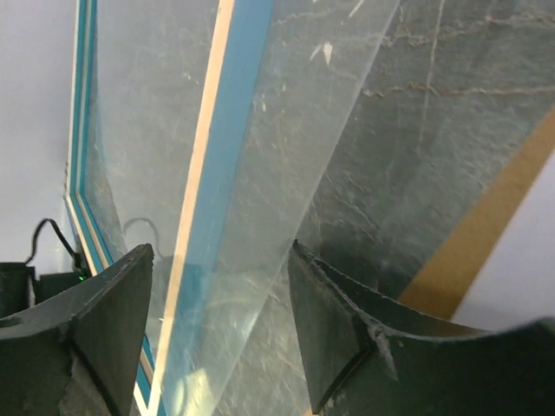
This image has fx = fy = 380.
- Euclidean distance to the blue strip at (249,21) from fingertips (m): 0.104
